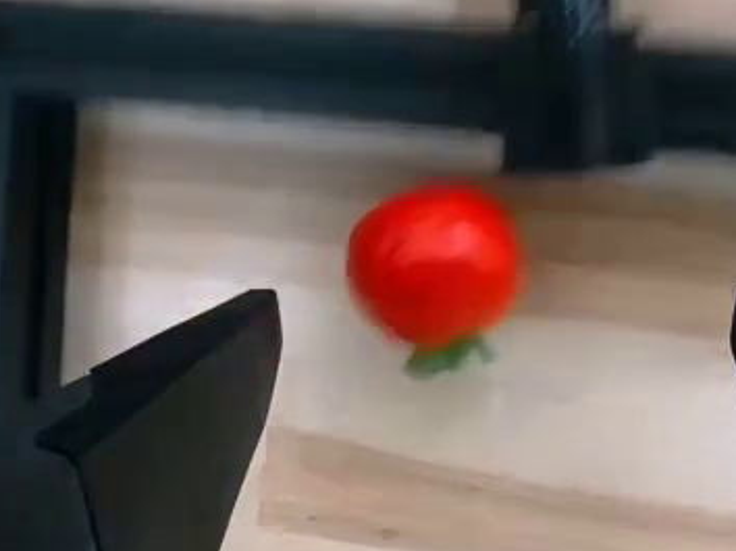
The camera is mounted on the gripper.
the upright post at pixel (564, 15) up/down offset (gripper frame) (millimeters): up by 47
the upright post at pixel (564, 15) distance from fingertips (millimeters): 51
